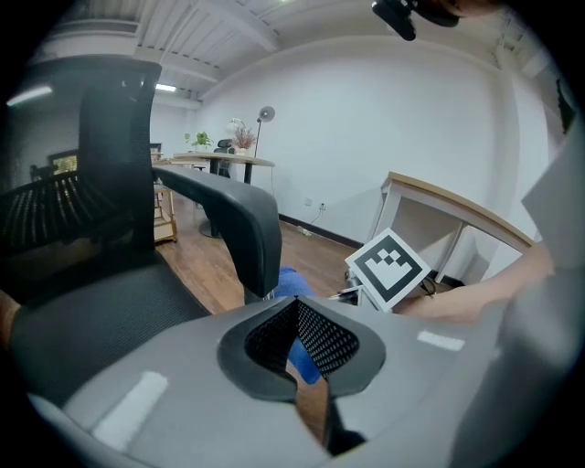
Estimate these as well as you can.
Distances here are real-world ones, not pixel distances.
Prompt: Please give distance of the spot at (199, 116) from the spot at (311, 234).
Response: 4.23 meters

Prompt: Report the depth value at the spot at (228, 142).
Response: 2.21 meters

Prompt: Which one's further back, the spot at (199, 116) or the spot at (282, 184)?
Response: the spot at (199, 116)

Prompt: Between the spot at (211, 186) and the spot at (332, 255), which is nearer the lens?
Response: the spot at (211, 186)

